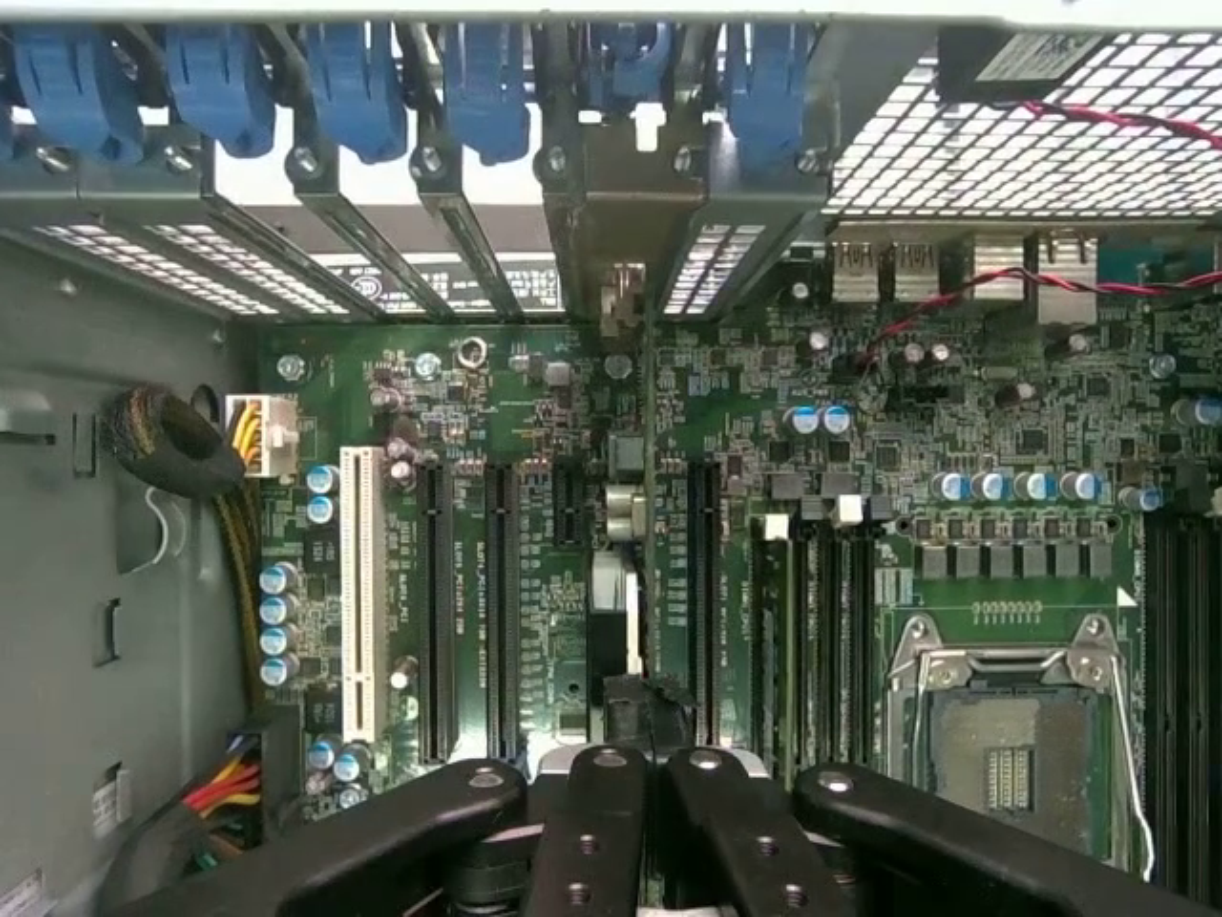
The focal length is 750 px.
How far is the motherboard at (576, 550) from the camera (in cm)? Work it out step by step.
True size ≈ 27.4 cm
Edge pixels: (265, 533), (1147, 582)
Apparent size = √((1147 − 265)² + (582 − 533)²) = 883 px
Distance = focal length × true size ÷ apparent size = 750 × 27.4 ÷ 883 = 23.3 cm
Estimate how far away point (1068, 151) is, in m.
0.150
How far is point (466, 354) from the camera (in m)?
0.231
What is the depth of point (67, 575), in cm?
15.9
